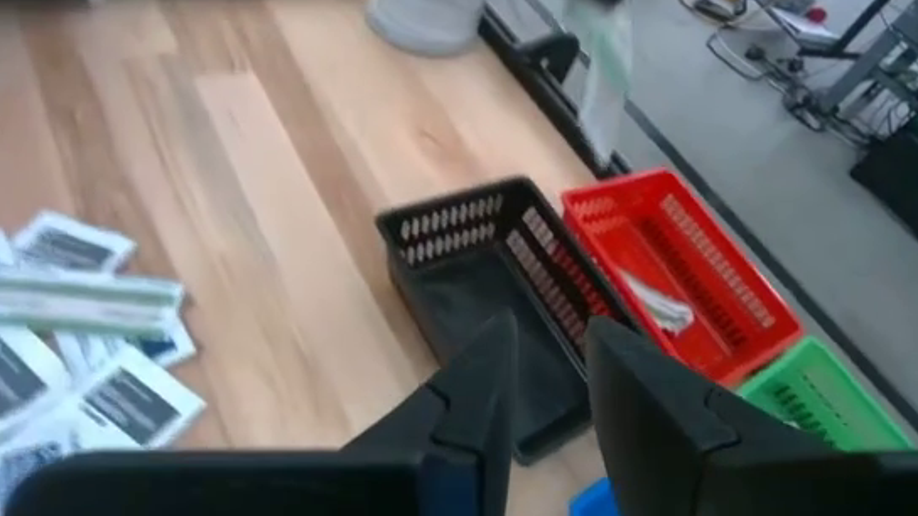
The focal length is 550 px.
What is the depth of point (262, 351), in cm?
29.3
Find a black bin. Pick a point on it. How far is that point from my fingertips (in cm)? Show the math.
Where the fingertips would meet: at (553, 335), depth ≈ 10.9 cm
Black bin: at (486, 258), depth ≈ 38.0 cm
Ahead = object depth - fingertip depth = 38.0 - 10.9 = 27.1 cm
Right of the fingertips ≈ -2.0 cm
Down from the fingertips ≈ -0.7 cm
Total distance = sqrt(ahead^2 + right^2 + down^2) = sqrt(27.1^2 + (-2.0)^2 + (-0.7)^2) = 27.2 cm
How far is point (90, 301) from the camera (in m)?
0.28
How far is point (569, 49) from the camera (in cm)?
53.9
